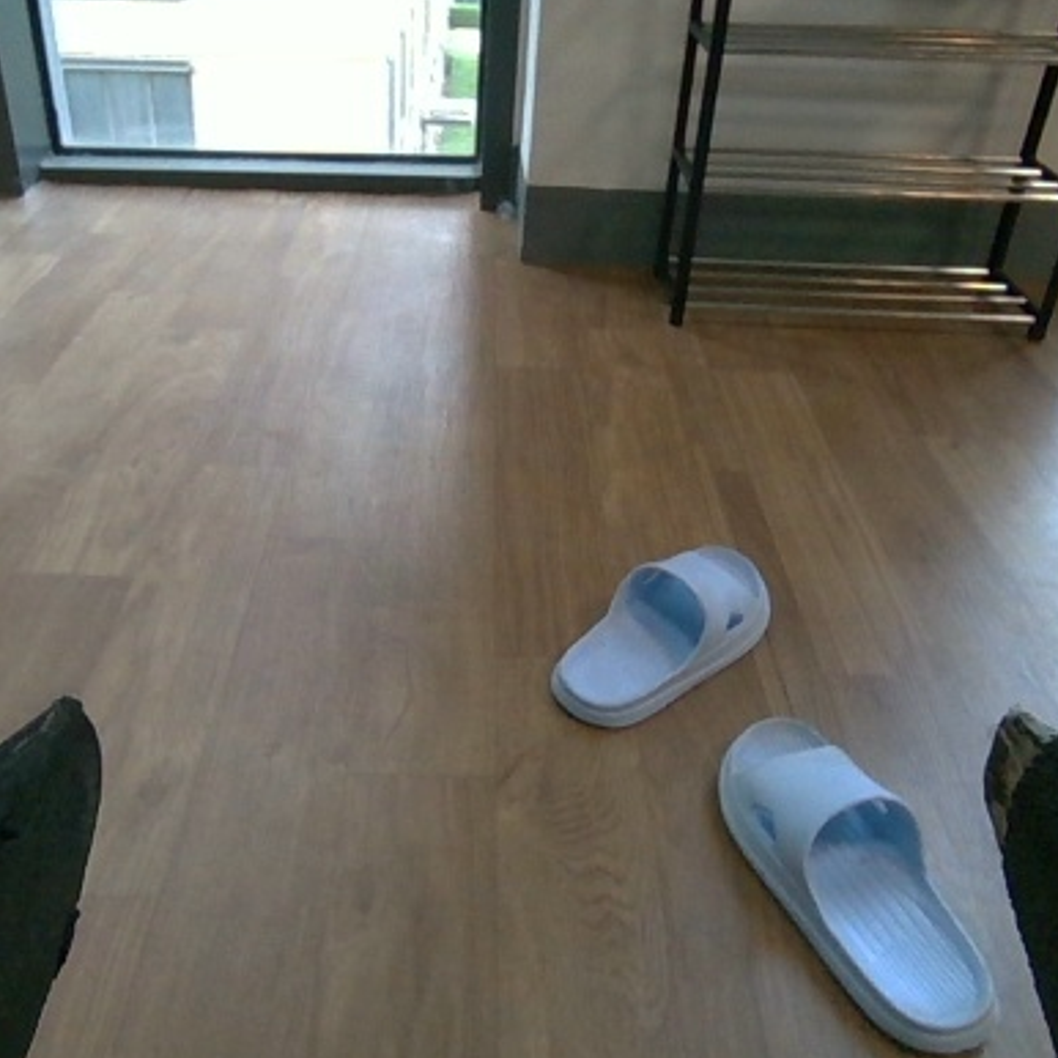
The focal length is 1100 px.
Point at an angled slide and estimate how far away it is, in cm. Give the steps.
Position in the image: (834, 842)
Opposite edges: (748, 729), (982, 1039)
Size in pixels = √((982 - 748)² + (1039 - 729)²) = 388 px
Physical size ≈ 22.4 cm
Distance = focal length × physical size / size in pixels = 1100 × 22.4 / 388 = 63.5 cm
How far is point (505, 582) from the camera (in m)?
0.941
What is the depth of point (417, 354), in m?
1.339
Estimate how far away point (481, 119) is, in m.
1.757
